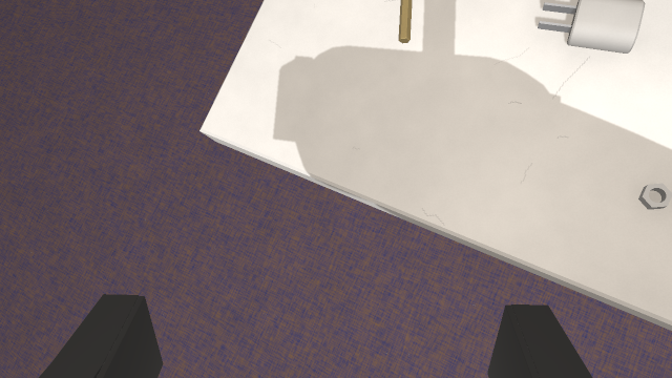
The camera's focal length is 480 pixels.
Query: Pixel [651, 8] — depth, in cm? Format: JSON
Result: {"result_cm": 29.1}
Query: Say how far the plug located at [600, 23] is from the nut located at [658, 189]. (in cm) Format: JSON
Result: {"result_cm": 9.9}
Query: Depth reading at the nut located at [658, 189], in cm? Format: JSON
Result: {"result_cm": 26.5}
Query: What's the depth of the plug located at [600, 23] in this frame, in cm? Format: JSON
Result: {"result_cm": 27.7}
